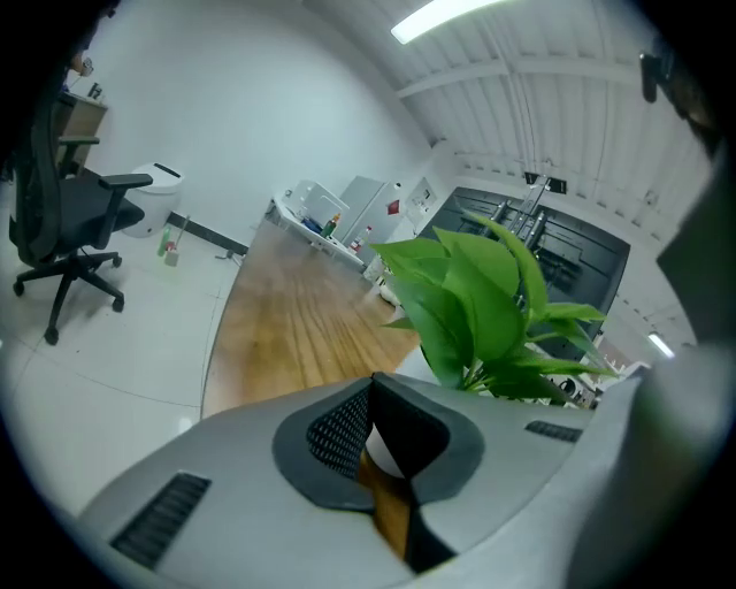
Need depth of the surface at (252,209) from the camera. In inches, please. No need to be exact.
around 56 in
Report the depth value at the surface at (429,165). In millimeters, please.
around 1969 mm
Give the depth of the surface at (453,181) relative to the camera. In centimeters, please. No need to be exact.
around 223 cm
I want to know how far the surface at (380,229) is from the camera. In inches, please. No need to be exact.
around 67 in
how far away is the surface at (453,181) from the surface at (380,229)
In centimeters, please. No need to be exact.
around 168 cm
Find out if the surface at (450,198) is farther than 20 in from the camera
yes
